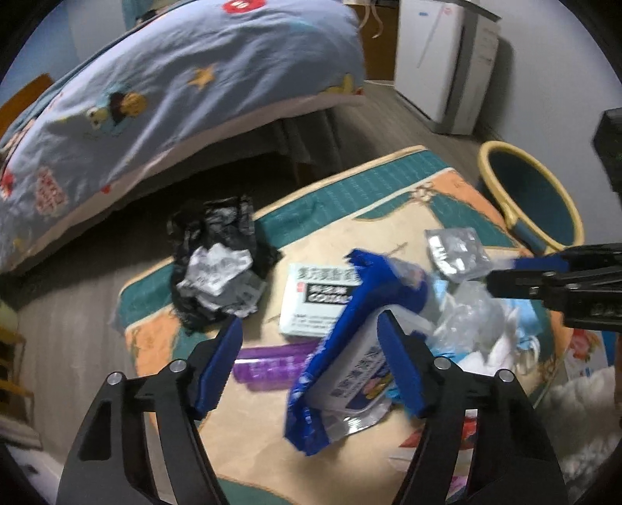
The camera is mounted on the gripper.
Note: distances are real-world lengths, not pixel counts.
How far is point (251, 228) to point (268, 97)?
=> That's roughly 9.5 inches.
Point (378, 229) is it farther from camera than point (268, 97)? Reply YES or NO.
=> NO.
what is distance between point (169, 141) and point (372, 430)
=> Approximately 20.1 inches.
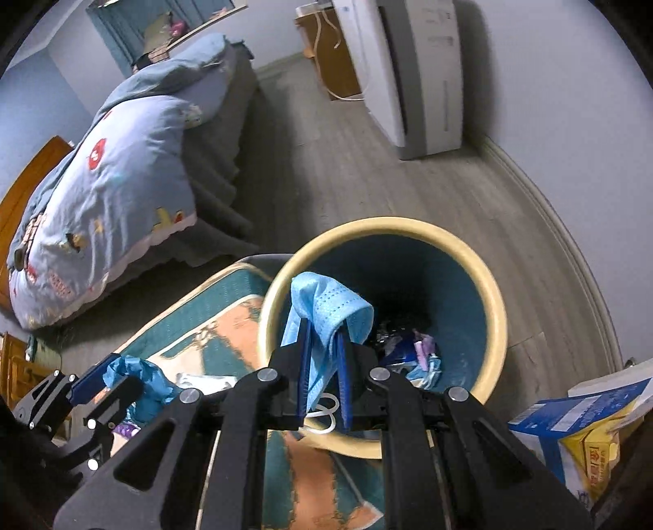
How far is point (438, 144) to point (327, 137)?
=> That's roughly 17.4 inches.
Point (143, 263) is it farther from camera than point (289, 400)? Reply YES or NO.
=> YES.
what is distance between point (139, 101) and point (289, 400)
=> Approximately 25.7 inches.
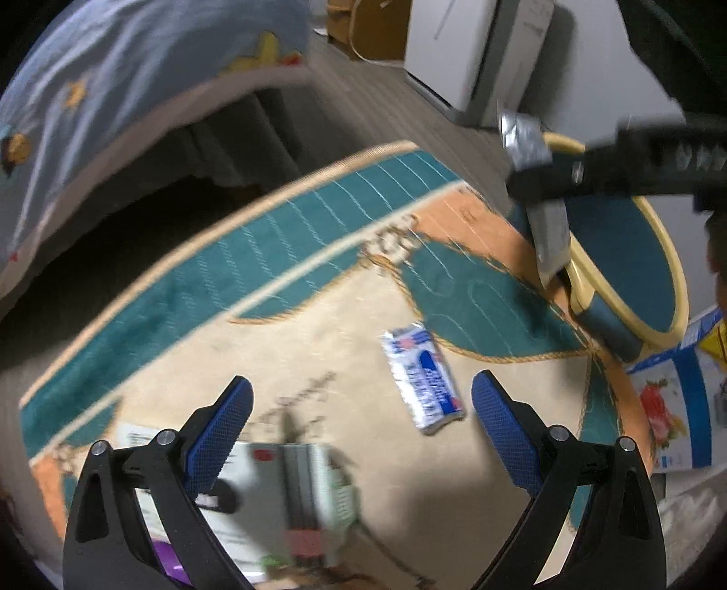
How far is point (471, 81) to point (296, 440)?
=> That's roughly 32.3 inches.
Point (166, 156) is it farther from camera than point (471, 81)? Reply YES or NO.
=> NO.
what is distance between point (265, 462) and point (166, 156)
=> Approximately 14.5 inches.
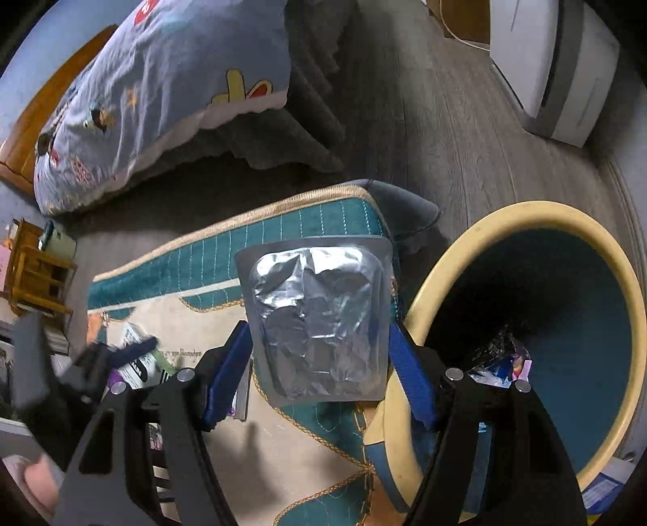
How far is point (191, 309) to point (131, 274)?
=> That's roughly 5.6 inches.
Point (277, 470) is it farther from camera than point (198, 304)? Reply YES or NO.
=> NO.
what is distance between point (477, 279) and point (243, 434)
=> Approximately 9.4 inches.
